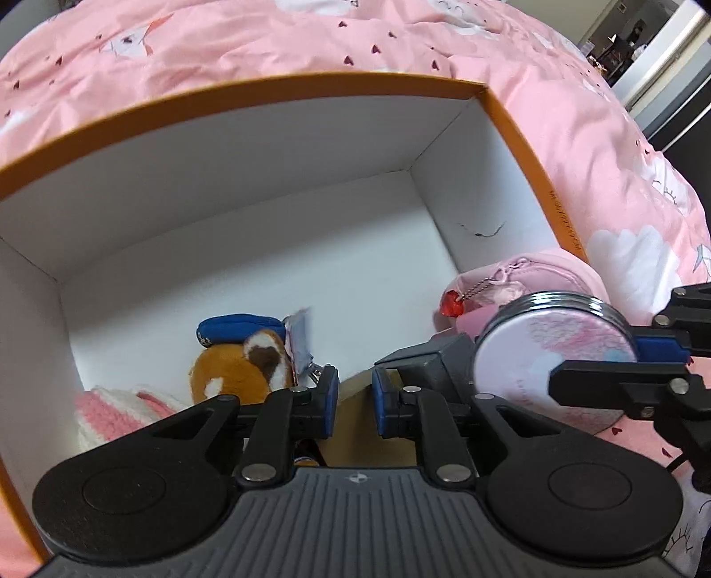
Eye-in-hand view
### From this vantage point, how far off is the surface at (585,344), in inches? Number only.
3.6

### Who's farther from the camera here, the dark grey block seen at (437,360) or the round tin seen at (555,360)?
dark grey block

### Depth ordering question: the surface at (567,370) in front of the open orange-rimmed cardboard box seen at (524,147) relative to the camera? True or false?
true

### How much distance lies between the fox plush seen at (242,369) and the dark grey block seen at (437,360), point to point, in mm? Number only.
92

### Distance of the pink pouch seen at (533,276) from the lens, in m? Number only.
0.177

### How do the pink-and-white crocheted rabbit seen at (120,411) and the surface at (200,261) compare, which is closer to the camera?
pink-and-white crocheted rabbit seen at (120,411)

